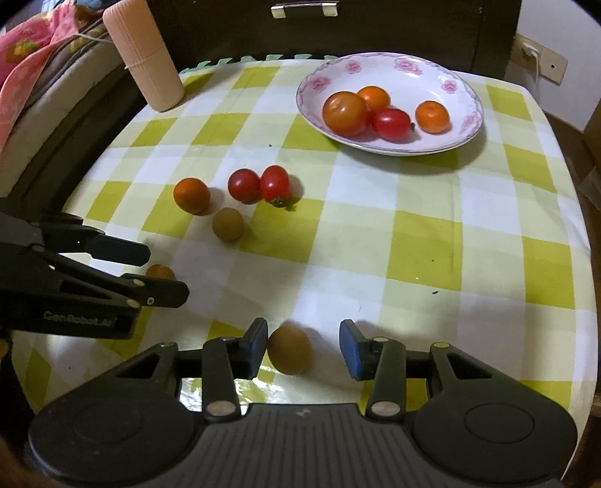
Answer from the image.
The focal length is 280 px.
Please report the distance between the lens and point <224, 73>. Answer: about 34.3 cm
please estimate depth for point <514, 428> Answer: about 4.0 cm
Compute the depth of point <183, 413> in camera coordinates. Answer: about 5.2 cm
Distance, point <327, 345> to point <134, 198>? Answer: about 24.7 cm
